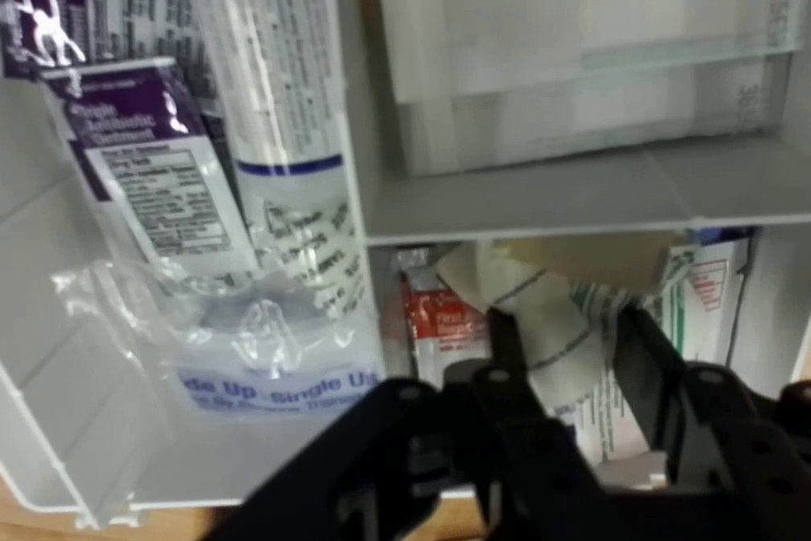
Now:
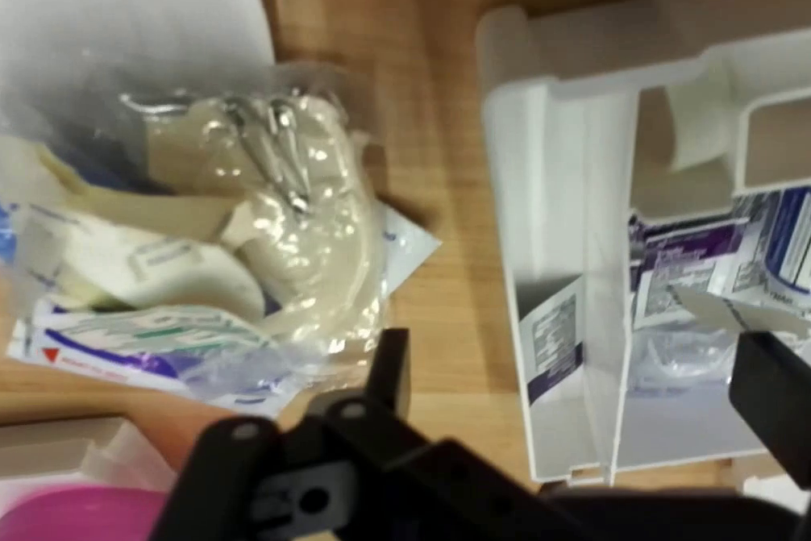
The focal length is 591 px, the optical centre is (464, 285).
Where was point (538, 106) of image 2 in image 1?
out of view
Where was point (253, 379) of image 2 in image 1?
out of view
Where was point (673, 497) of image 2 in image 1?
on the gripper
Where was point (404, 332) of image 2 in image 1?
moved
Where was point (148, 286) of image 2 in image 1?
out of view
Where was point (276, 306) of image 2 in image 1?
out of view
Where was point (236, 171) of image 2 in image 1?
out of view
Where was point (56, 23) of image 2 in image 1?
out of view
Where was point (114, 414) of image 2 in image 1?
out of view
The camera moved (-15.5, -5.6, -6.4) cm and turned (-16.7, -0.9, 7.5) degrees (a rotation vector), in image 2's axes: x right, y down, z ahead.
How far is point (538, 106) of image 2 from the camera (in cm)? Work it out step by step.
In image 1: out of view, so can't triangulate
Depth ≈ 16.6 cm
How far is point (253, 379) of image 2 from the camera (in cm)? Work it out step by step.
In image 1: out of view, so can't triangulate
Depth ≈ 24.0 cm
